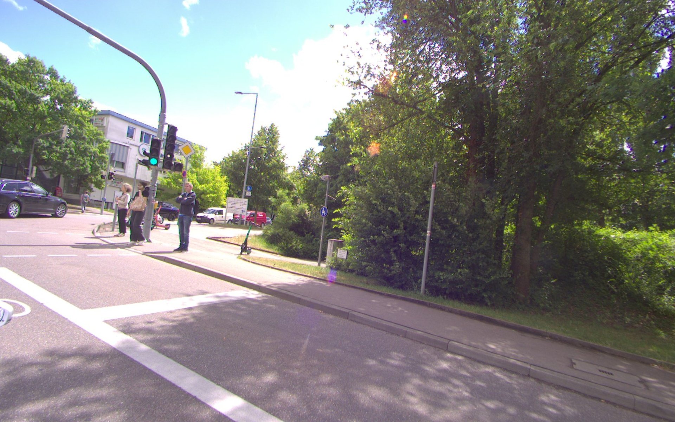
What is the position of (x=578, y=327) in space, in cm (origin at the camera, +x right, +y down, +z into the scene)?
(487, 210, 707)

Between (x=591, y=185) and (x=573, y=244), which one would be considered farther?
(x=573, y=244)

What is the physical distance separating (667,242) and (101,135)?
43.1m

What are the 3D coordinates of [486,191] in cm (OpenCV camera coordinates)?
(410, -76, 968)

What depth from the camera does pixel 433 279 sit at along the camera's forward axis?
28.6 ft

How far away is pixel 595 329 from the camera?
7.09 metres

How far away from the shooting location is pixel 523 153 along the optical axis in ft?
23.8

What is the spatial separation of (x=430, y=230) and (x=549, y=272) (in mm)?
5624

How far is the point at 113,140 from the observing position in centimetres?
3949

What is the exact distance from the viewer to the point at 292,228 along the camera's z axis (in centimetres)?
2208

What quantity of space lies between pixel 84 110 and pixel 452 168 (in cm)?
3650

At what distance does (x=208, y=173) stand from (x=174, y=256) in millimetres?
41334

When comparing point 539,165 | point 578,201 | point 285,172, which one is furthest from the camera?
point 285,172

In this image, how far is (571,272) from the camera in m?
10.8

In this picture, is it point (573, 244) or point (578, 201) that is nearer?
point (578, 201)

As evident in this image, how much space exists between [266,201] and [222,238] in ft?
32.3

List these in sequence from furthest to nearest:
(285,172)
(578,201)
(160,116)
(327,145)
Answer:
1. (285,172)
2. (327,145)
3. (160,116)
4. (578,201)

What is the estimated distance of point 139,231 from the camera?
390 inches

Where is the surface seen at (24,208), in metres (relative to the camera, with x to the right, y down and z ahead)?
(-12.58, -0.48, 13.88)

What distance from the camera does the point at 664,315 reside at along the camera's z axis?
8.93 metres

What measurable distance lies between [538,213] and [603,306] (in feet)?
9.53

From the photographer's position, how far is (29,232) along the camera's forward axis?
1003 centimetres

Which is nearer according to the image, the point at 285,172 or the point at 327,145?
the point at 327,145
